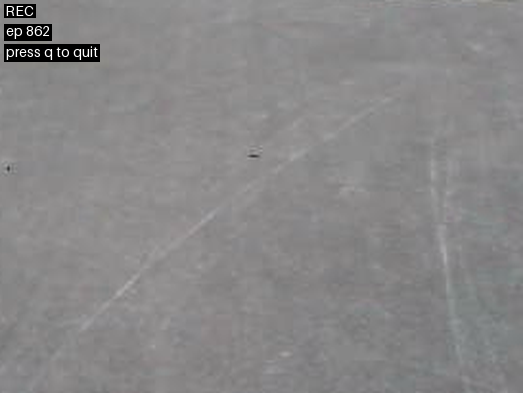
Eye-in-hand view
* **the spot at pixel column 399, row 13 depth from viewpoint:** 679 millimetres
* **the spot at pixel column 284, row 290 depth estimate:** 355 millimetres
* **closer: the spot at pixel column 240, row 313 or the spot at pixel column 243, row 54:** the spot at pixel column 240, row 313
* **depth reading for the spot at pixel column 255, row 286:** 354 millimetres
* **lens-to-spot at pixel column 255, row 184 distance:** 427 millimetres
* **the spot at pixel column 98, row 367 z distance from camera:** 300 millimetres
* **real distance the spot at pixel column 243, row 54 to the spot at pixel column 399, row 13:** 160 millimetres
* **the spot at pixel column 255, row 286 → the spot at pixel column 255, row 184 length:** 85 millimetres
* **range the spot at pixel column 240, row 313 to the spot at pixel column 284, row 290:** 26 millimetres
